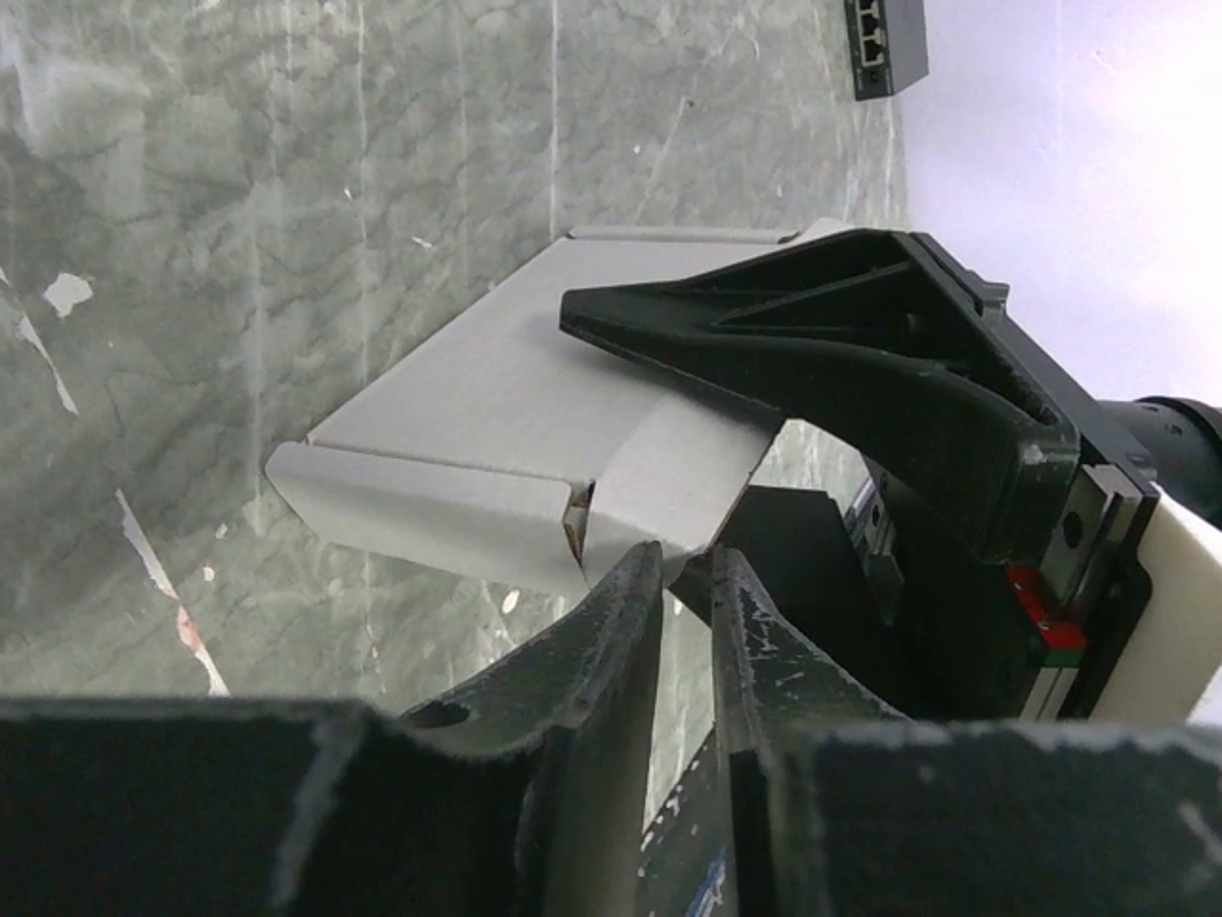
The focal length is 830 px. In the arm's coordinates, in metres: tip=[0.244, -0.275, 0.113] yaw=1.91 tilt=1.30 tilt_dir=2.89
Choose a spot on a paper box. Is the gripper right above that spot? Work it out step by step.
Paper box: at (485, 413)
Where the gripper would land: (685, 560)
Error right in the picture ≈ 0.013 m, after correcting for the viewing angle (in raw pixels, the point is left of the landing spot)
Error up in the picture ≈ 0.030 m
Picture right, in the arm's axes = (cos(yaw), sin(yaw)) = (cos(1.91), sin(1.91)) = (-0.333, 0.943)
Picture up, in the arm's axes = (-sin(yaw), cos(yaw)) = (-0.943, -0.333)
Move = error right · picture right + error up · picture up = 0.013 · (-0.333, 0.943) + 0.030 · (-0.943, -0.333) = (-0.033, 0.002) m
Goal = tip + move = (0.244, -0.275) + (-0.033, 0.002) = (0.211, -0.273) m
Length of the move = √((-0.033)² + 0.002²) = 0.033 m
Lined up (within 0.02 m)? 0.033 ≥ 0.02, so no
